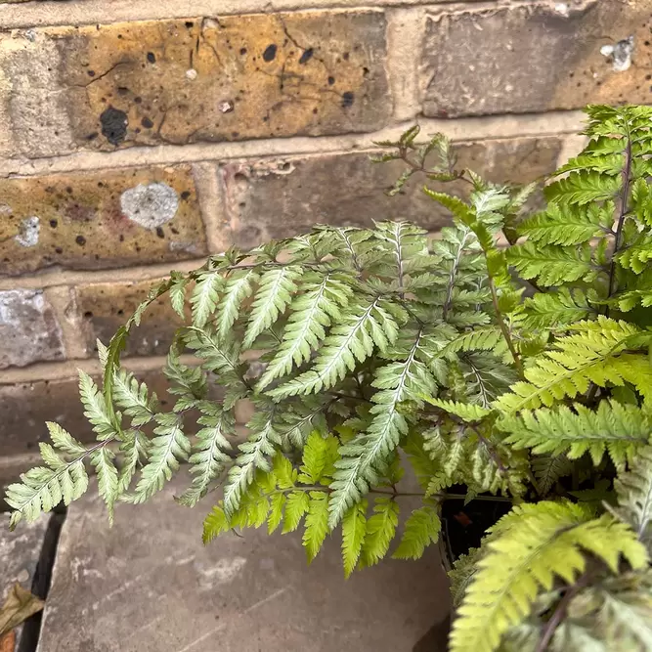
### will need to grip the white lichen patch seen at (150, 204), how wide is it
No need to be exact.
I'd put it at 38mm.

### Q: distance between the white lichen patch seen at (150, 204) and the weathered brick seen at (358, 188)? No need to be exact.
Estimated: 137mm.

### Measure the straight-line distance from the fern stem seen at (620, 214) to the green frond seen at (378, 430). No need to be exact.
161mm

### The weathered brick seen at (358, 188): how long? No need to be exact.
About 221mm, I think.

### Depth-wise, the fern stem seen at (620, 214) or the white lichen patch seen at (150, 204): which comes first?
It's the fern stem.

